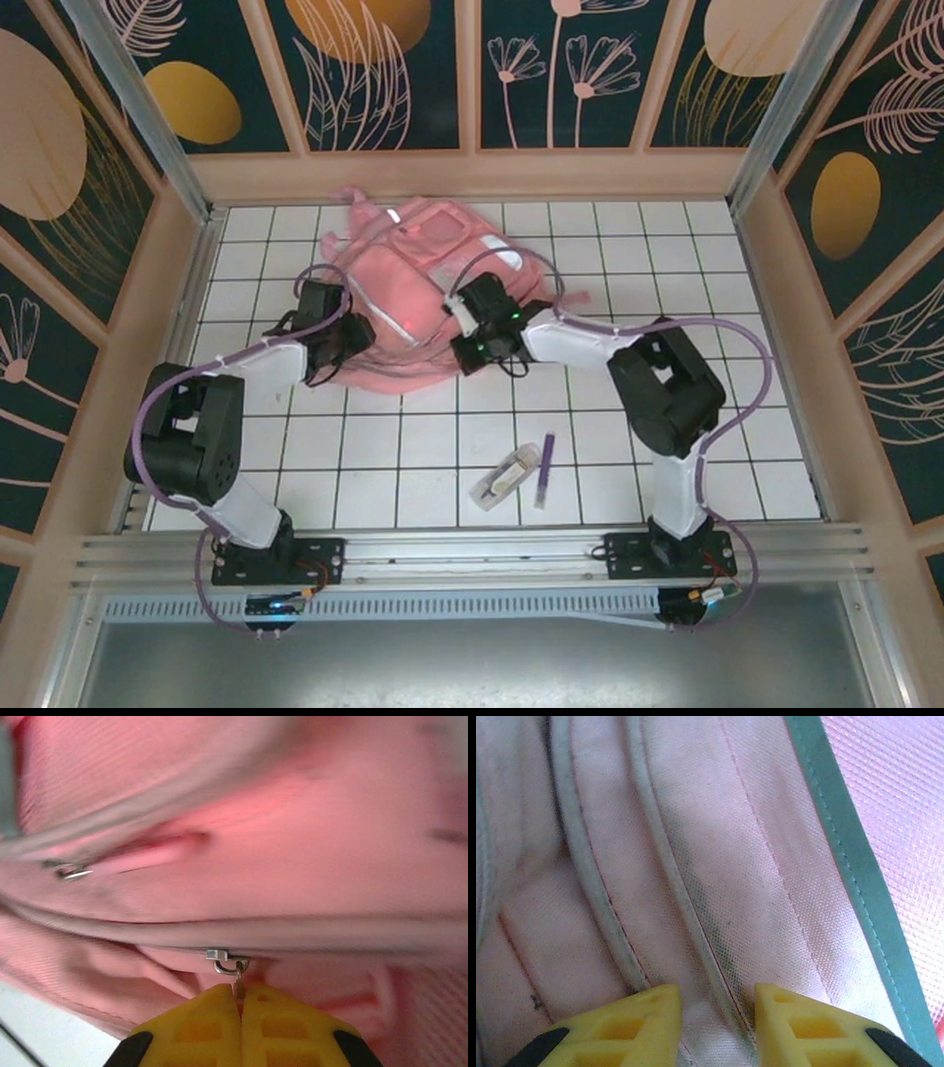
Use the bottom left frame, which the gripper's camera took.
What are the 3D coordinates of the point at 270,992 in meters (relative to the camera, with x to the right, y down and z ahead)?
(0.010, 0.028, 0.082)

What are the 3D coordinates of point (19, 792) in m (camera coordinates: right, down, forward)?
(-0.094, -0.045, 0.126)

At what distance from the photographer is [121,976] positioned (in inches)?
4.53

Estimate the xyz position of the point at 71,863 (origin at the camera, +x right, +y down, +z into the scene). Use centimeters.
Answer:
(-6.6, -1.3, 11.7)

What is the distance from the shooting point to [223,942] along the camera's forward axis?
0.097 meters

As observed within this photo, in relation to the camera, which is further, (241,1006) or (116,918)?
(116,918)

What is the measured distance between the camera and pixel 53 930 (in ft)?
0.402

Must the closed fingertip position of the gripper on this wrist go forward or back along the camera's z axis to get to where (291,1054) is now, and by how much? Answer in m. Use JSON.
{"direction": "back", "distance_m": 0.036}

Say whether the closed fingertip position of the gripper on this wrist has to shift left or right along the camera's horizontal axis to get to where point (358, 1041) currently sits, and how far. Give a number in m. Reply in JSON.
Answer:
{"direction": "right", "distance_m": 0.023}

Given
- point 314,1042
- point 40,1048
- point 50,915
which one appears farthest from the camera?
point 40,1048

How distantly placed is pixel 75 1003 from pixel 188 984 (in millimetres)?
48

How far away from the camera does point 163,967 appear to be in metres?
0.112

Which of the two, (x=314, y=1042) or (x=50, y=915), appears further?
(x=50, y=915)

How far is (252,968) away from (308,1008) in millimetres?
27

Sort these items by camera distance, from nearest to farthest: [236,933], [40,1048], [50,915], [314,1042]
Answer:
[314,1042]
[236,933]
[50,915]
[40,1048]

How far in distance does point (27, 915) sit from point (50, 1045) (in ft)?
0.224

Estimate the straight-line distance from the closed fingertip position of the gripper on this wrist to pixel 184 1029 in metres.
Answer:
0.029

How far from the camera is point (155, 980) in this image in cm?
11.3

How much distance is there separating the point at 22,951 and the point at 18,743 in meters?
0.088

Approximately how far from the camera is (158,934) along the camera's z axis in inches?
4.11

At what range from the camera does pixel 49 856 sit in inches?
4.62

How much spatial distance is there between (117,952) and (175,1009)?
5.3 centimetres

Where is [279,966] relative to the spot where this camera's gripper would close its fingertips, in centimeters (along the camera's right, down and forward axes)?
(1.3, -1.1, 0.0)

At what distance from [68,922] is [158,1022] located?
0.073 metres

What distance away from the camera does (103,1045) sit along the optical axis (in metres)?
0.137

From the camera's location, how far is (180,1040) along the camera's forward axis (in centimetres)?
6.3

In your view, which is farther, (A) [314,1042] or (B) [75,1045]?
(B) [75,1045]
